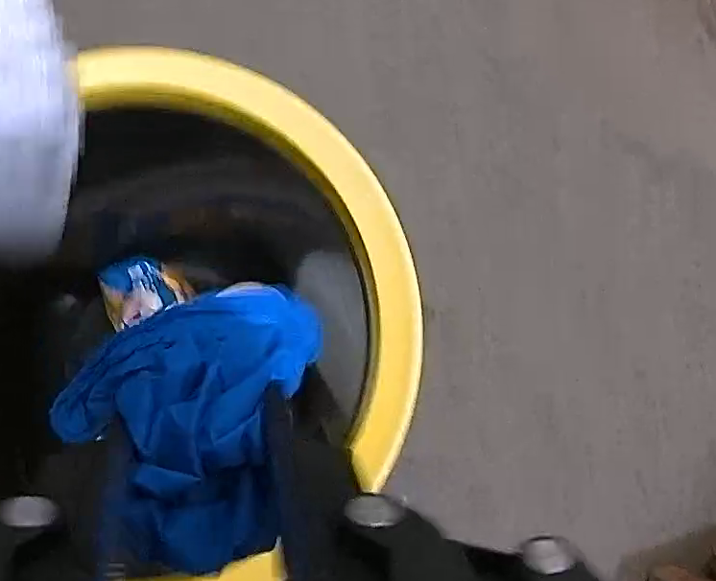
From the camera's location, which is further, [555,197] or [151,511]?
[555,197]

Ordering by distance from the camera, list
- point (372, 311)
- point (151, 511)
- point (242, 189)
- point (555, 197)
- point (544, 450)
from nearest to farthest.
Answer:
point (151, 511), point (372, 311), point (242, 189), point (544, 450), point (555, 197)

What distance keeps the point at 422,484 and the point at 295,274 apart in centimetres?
24.8

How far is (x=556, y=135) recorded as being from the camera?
613 millimetres

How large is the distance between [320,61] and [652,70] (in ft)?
1.470

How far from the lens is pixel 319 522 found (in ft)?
0.287

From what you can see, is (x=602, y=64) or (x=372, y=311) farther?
(x=602, y=64)

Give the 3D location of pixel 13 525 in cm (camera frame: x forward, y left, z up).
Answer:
(7.0, 4.7, -3.6)

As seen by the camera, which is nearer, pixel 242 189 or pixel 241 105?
pixel 241 105

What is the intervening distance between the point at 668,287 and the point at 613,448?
185mm

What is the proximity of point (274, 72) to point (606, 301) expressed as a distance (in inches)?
16.31

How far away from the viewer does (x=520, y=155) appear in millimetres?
597

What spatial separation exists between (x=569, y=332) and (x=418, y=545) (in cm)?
52.4

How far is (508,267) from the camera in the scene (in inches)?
22.27

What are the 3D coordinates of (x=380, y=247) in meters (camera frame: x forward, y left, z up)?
(0.262, -0.010, 0.019)

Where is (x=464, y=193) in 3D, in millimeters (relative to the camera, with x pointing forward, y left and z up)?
(574, -107, 93)

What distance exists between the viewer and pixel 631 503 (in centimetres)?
54.2

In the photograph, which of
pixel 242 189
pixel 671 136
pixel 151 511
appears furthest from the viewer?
pixel 671 136

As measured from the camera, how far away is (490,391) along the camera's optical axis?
1.760ft

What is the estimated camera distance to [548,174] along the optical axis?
599 millimetres

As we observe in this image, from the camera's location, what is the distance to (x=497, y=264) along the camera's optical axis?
564mm

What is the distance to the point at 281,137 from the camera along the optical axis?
26.9 centimetres
